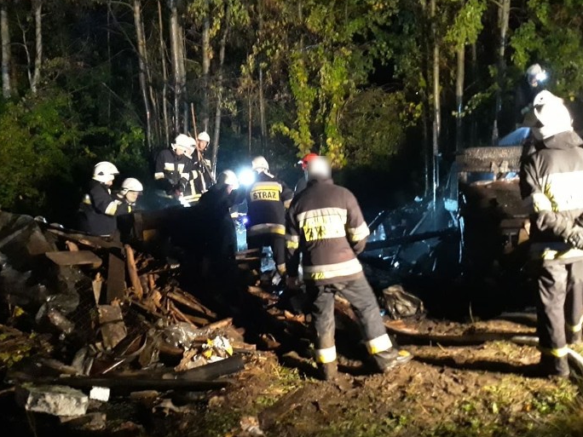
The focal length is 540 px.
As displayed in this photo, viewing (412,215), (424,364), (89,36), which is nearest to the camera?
(424,364)

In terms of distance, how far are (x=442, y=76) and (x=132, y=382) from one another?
1550 centimetres

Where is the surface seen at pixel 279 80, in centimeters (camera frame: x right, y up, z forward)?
(-37, 417, 1652)

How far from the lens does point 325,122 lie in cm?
1675

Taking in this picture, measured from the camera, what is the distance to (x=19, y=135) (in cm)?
1165

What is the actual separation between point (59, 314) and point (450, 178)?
7.02 metres

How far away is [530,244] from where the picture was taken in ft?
13.9

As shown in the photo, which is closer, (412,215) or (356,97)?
(412,215)

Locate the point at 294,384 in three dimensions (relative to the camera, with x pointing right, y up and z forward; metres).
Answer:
(0.03, -1.50, 4.84)

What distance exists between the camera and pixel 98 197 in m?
7.35

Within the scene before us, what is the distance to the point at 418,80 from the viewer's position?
17.5 m

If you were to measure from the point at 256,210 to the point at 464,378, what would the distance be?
3989mm

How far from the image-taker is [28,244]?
20.8 feet

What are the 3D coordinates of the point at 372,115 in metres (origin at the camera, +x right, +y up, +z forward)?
(2.72, 3.44, 18.11)

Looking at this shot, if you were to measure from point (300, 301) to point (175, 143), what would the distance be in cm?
446

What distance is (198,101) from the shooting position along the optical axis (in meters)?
14.5

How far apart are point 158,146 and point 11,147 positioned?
15.2 ft

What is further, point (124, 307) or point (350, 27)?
point (350, 27)

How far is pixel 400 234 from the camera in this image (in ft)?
34.6

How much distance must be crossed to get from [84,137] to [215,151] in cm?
458

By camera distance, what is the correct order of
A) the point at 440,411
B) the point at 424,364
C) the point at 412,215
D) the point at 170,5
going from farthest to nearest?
1. the point at 170,5
2. the point at 412,215
3. the point at 424,364
4. the point at 440,411

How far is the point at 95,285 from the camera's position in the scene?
19.8 ft

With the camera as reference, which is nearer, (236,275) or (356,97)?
(236,275)
